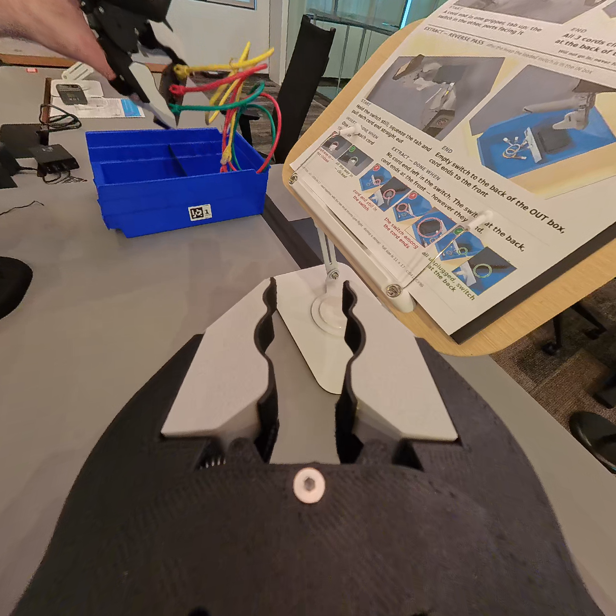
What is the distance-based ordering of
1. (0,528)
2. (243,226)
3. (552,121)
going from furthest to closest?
(243,226)
(0,528)
(552,121)

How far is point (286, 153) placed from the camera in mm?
1078

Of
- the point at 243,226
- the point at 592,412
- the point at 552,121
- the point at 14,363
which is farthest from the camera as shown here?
the point at 592,412

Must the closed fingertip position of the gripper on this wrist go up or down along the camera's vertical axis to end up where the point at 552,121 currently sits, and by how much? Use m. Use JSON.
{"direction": "up", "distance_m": 0.126}

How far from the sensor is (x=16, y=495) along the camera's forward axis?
0.763 ft

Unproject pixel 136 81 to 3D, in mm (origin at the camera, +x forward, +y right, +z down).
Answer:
(348, -230, -306)

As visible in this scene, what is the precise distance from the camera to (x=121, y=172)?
536 millimetres

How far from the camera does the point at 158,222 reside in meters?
0.461

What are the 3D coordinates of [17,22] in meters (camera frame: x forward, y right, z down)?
(0.300, -0.337, -0.332)

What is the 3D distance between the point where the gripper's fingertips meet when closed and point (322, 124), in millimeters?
286

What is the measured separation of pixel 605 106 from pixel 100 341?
1.752ft

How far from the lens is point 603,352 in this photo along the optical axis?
144.8 cm

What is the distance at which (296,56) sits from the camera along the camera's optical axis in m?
1.094

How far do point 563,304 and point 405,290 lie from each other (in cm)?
9.8

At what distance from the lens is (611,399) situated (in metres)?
1.220

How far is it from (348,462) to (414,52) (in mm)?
451

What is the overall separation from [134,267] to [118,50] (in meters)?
0.278

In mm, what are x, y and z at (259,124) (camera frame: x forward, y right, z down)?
(3028, -570, -2156)

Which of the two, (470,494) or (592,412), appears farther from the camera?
(592,412)

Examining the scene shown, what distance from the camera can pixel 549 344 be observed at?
1367 mm

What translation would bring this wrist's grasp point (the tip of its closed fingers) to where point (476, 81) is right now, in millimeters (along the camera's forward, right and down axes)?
(82, 152, -191)

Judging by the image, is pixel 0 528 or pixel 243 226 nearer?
pixel 0 528

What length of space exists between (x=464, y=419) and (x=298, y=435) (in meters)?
0.263

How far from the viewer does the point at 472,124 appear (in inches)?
8.93

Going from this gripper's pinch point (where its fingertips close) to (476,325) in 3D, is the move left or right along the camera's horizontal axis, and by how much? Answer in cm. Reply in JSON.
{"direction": "right", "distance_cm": 12.1}

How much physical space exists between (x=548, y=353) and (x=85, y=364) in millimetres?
1888

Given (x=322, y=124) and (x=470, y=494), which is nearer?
(x=470, y=494)
